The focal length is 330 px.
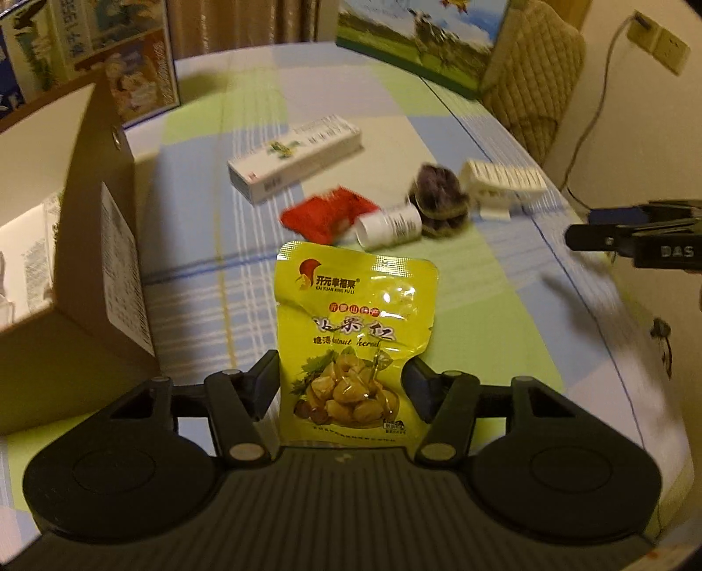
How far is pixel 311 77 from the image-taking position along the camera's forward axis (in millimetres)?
403

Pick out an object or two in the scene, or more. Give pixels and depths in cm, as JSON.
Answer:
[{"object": "brown box", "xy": [101, 246], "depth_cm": 14.1}, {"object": "yellow snack pouch", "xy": [356, 334], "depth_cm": 14.9}, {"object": "red packet", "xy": [325, 215], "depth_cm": 23.7}]

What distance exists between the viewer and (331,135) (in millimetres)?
285

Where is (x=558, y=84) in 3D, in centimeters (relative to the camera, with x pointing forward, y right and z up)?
(58.7, 54.3, 49.3)

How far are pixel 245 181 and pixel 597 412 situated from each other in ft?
1.15

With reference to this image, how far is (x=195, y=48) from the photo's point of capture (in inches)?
40.73

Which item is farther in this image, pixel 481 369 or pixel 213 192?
pixel 213 192

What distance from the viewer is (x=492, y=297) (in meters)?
0.24

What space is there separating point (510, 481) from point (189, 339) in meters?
0.20

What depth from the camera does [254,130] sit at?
1.056 ft

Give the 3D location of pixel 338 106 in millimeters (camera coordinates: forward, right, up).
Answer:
(364, -7, 211)

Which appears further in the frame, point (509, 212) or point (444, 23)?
point (444, 23)

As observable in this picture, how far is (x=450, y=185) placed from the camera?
0.852 ft

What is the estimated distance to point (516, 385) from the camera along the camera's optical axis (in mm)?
86

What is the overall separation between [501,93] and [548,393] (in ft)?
2.50

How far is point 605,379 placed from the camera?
0.688ft

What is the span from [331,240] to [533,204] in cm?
23.5

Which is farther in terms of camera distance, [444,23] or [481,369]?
[444,23]
